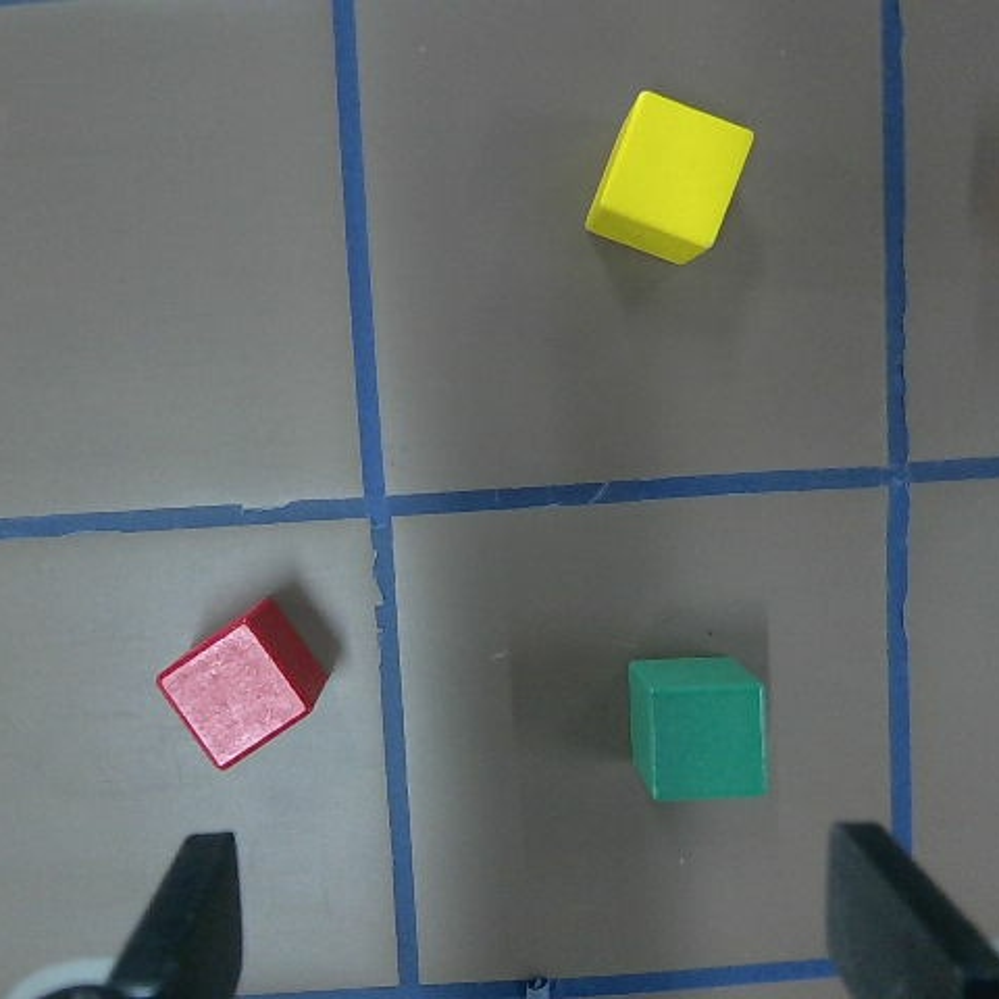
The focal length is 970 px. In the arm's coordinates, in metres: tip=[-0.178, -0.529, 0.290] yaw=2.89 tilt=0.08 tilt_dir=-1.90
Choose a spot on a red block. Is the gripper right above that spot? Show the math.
Red block: at (252, 677)
Going straight down, the gripper lands at: (479, 606)
Offset right in the image ≈ -0.096 m
Offset up in the image ≈ -0.021 m
Image right, in the arm's axes = (cos(yaw), sin(yaw)) = (cos(2.89), sin(2.89)) = (-0.969, 0.249)
Image up, in the arm's axes = (-sin(yaw), cos(yaw)) = (-0.249, -0.969)
Move = offset right × image right + offset up × image up = -0.096 × (-0.969, 0.249) + (-0.021) × (-0.249, -0.969) = (0.098, -0.004) m
Goal = tip + move = (-0.178, -0.529) + (0.098, -0.004) = (-0.080, -0.533) m
Length of the move = √(0.098² + (-0.004)²) = 0.098 m
Lined up (within 0.02 m)? 0.098 ≥ 0.02, so no
